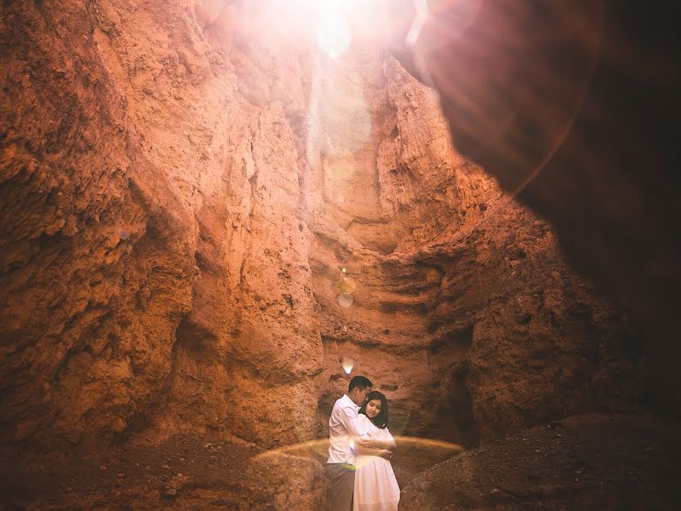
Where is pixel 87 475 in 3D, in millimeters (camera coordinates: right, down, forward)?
(-2743, 2386, 4508)

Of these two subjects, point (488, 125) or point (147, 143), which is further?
point (147, 143)

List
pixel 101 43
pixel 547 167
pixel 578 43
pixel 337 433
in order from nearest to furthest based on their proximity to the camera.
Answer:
pixel 578 43 → pixel 547 167 → pixel 337 433 → pixel 101 43

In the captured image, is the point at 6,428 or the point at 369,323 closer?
the point at 6,428

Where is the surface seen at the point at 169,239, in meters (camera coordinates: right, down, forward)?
(-2.60, -0.24, 6.34)

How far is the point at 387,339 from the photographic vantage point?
38.2ft

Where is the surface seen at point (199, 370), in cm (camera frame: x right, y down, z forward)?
(-242, 197, 714)

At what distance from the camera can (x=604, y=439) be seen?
16.8 feet

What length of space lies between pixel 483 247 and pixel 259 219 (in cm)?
574

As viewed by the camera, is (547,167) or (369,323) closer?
(547,167)

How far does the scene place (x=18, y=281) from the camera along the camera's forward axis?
13.6 feet

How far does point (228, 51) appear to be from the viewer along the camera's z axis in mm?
11481

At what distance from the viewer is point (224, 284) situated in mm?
7886

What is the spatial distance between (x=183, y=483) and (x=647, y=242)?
564 cm

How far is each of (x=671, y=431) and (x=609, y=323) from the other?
6.31 ft

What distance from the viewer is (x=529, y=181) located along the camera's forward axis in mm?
3794

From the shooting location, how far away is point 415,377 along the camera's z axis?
10.7 metres

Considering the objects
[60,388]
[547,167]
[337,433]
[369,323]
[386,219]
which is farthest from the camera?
[386,219]

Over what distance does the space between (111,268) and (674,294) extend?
5698 mm

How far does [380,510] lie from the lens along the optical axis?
5.57m

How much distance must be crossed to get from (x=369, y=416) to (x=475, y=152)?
434 centimetres

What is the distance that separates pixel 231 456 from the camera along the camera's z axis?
657 cm

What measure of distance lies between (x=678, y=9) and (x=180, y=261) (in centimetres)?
623
